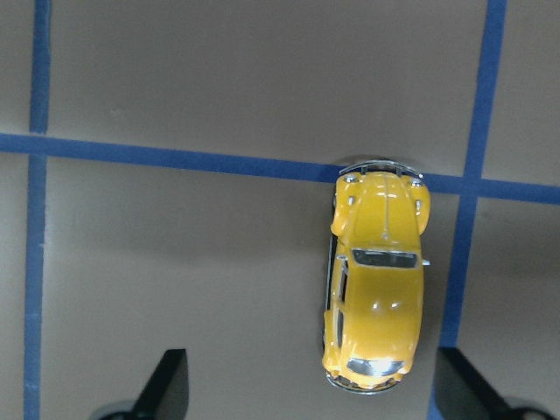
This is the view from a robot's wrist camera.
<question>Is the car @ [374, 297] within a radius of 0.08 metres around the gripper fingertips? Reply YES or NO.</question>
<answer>YES</answer>
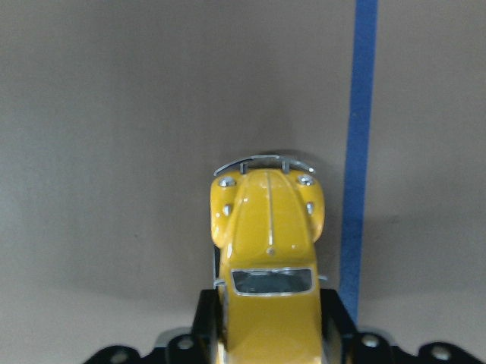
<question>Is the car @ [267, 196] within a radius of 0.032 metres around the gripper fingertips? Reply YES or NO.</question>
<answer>NO</answer>
